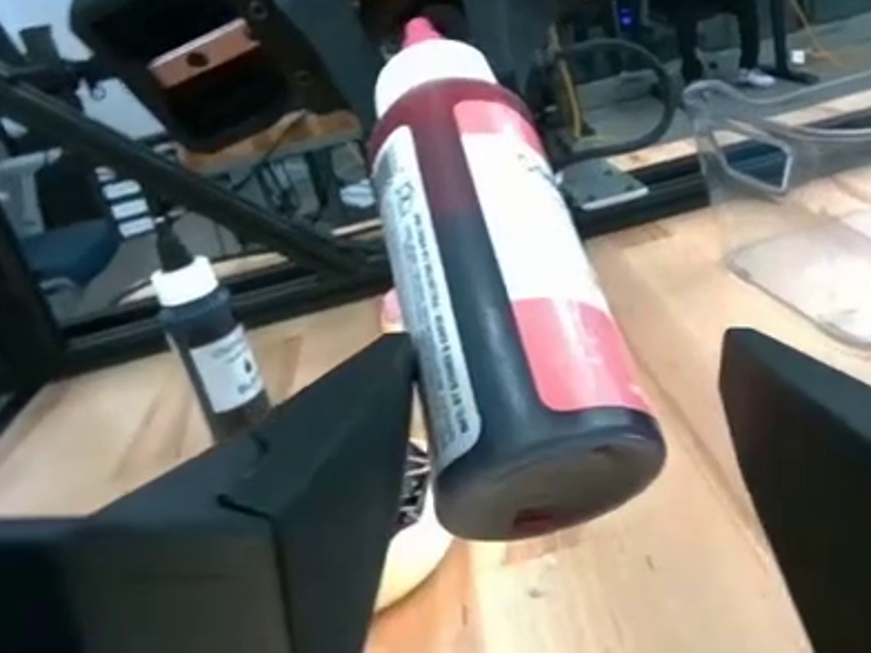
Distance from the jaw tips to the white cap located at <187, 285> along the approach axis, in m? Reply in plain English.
Moving straight along its axis, the tool tip reaches the level of the white cap located at <187, 285> after 0.219 meters.
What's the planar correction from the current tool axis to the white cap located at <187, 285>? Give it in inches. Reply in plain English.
In the gripper frame, pointing the fingers straight at the white cap located at <187, 285> calls for a shift of 6.6 inches left and 3.2 inches down.
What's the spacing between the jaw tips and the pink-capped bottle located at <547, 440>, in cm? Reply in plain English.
Measured from the fingertips, the pink-capped bottle located at <547, 440> is 2.1 centimeters away.
